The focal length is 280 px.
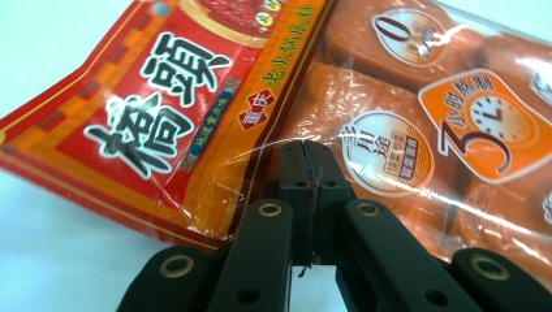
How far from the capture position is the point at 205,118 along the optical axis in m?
0.11

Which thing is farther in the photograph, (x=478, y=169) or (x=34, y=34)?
(x=34, y=34)

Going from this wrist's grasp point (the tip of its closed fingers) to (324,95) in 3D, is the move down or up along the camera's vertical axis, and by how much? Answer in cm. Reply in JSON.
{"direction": "up", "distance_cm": 2.9}

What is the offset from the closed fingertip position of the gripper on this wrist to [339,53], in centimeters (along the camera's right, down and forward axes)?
(1.6, -5.0, 0.2)

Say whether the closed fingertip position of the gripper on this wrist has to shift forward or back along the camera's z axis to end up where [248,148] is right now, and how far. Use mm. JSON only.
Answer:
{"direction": "back", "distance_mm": 19}

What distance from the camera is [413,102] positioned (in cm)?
11.0

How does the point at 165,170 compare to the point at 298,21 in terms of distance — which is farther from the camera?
the point at 298,21

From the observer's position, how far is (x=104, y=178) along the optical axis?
0.325 feet

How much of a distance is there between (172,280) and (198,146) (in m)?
0.05

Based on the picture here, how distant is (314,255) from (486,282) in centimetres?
4.1

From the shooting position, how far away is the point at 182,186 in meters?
0.09

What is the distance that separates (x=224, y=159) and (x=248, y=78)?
4.3 centimetres

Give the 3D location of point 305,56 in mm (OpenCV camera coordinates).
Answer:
(11, -39, 111)

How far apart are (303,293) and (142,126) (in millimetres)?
77

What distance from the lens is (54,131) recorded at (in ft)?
0.34

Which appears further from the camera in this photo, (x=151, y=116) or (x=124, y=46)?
(x=124, y=46)

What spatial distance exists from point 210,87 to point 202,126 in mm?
18

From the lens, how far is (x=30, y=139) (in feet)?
0.34

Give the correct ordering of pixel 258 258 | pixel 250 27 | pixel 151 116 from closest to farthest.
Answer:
1. pixel 258 258
2. pixel 151 116
3. pixel 250 27

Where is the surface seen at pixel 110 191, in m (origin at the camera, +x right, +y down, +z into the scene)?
(-0.058, 0.012, 0.098)

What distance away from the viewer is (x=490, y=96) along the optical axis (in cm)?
11.7

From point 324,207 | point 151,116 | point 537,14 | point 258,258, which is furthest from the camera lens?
point 537,14

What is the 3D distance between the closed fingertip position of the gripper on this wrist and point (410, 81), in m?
0.06

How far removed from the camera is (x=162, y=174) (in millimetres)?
90

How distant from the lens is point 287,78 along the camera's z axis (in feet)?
0.34

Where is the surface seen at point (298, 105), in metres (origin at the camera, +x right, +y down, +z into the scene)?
(0.008, -0.018, 0.101)
